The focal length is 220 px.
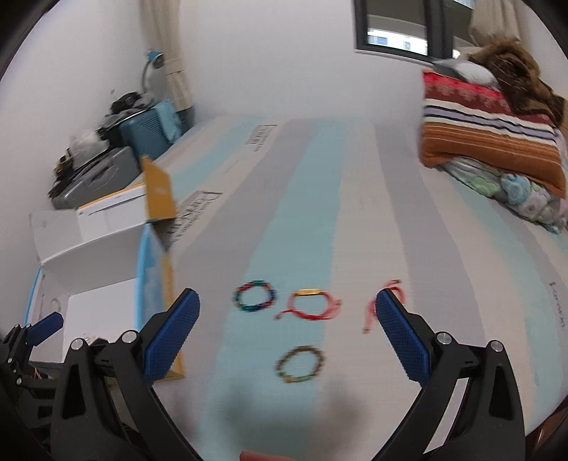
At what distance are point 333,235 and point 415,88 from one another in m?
1.008

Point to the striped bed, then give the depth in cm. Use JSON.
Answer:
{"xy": [320, 220], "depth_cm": 48.9}

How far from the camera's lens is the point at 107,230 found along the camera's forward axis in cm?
46.3

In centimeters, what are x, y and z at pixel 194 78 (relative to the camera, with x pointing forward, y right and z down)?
(96.8, -56.3, -90.1)

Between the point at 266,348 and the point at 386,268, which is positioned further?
the point at 386,268

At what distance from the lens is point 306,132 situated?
0.914 meters

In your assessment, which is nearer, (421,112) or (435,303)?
(435,303)

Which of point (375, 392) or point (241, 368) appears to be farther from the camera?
point (241, 368)

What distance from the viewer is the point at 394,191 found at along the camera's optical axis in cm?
58.2

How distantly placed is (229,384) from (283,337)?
10.6cm

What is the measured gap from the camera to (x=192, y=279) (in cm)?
37.2

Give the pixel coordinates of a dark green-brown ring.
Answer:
(300,364)

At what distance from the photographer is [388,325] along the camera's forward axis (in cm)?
9.4

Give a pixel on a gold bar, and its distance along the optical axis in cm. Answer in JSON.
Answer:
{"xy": [307, 292], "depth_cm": 33.9}

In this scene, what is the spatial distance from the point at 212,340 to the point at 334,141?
0.831m

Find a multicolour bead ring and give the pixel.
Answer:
(255, 300)

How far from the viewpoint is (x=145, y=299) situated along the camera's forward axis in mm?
224

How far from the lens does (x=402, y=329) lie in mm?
79

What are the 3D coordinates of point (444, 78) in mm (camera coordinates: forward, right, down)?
(554, 633, -626)

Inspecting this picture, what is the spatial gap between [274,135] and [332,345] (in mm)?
875

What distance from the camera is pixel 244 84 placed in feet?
3.247
